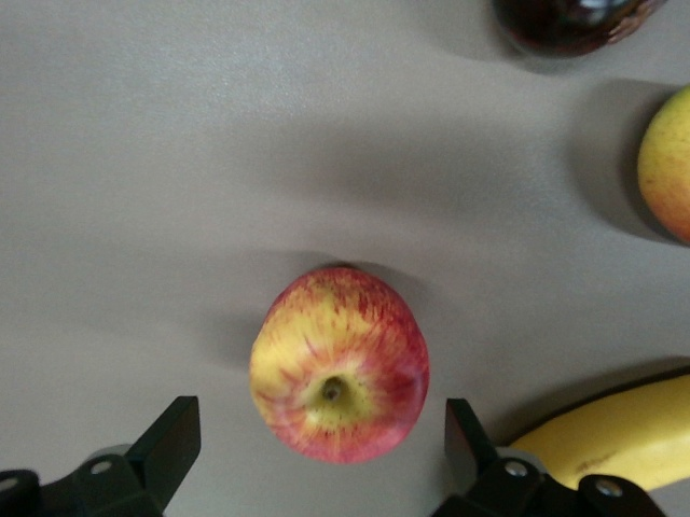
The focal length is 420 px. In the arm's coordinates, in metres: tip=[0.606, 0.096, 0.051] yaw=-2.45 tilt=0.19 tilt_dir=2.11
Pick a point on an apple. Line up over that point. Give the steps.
Apple: pixel (340, 378)
Where the gripper would land: (322, 420)
Error right in the image ~ 0.007 m
Error up in the image ~ 0.018 m
Image right, in the arm's axes = (cos(yaw), sin(yaw)) = (cos(-2.45), sin(-2.45)) = (-0.770, -0.638)
Image up, in the arm's axes = (-sin(yaw), cos(yaw)) = (0.638, -0.770)
Move = error right * image right + error up * image up = 0.007 * (-0.770, -0.638) + 0.018 * (0.638, -0.770) = (0.006, -0.018) m
New position = tip + move = (0.606, 0.096) + (0.006, -0.018) = (0.612, 0.078) m
Length of the move = sqrt(0.006**2 + (-0.018)**2) = 0.019 m
Already lined up (within 0.02 m)? 0.019 < 0.02, so yes
